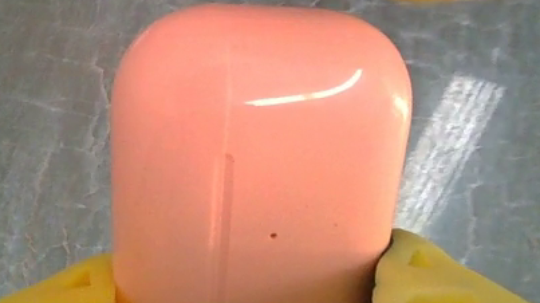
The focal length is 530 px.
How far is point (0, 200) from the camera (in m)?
0.221
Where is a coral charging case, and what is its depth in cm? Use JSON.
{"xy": [261, 117], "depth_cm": 6.7}
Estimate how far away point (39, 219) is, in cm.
22.1
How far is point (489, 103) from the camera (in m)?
0.249
